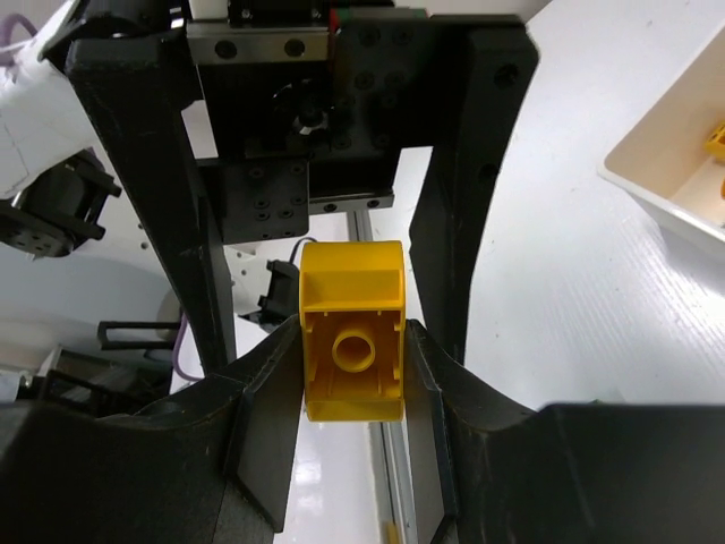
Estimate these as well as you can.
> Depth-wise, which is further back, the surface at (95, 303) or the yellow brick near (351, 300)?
the surface at (95, 303)
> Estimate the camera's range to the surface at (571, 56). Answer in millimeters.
around 522 millimeters
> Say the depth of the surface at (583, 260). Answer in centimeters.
around 41.7 centimeters
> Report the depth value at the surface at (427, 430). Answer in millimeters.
around 77 millimeters
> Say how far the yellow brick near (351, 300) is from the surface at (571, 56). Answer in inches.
around 20.7 inches
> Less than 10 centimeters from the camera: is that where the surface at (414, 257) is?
no
